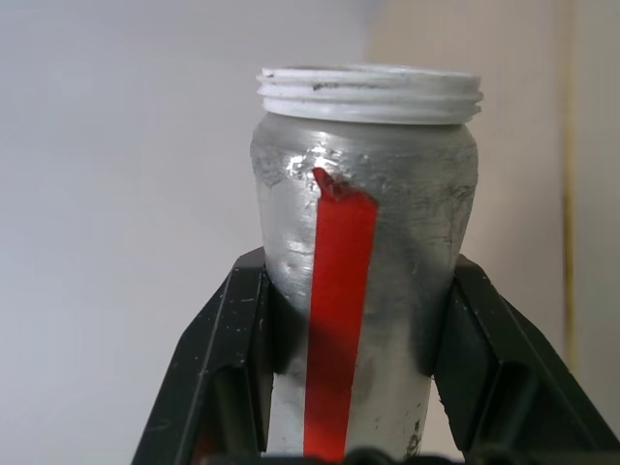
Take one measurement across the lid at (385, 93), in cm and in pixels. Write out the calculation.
Real size ≈ 3.8 cm
Opposite edges: (258, 89), (482, 97)
Size in pixels = √((482 - 258)² + (97 - 89)²) = 224 px
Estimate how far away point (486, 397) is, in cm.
6.3
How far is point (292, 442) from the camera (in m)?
0.089
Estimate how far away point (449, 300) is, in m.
0.076
